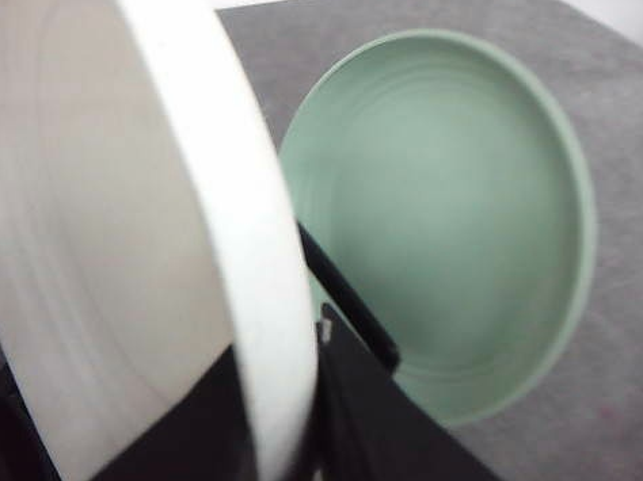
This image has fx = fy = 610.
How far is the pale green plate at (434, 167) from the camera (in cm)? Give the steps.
True span: about 19.0 cm
Edges: (360, 49), (552, 366)
Span in the image = sqrt((552 - 360)^2 + (366 - 49)^2) = 371 px
Depth = focal length * true span / span in the image = 610 * 19.0 / 371 = 31.2 cm
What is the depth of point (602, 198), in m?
0.541
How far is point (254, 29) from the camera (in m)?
0.686
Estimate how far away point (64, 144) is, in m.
0.191
